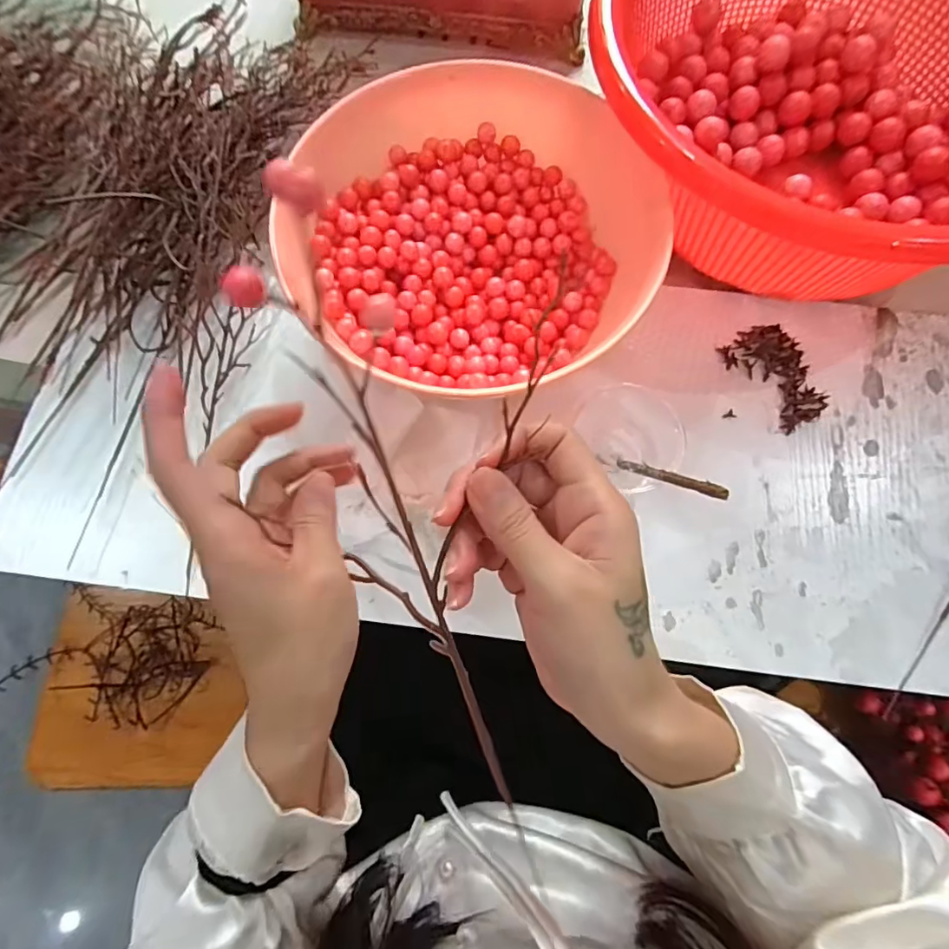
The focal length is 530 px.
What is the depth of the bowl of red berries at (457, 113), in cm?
36.3
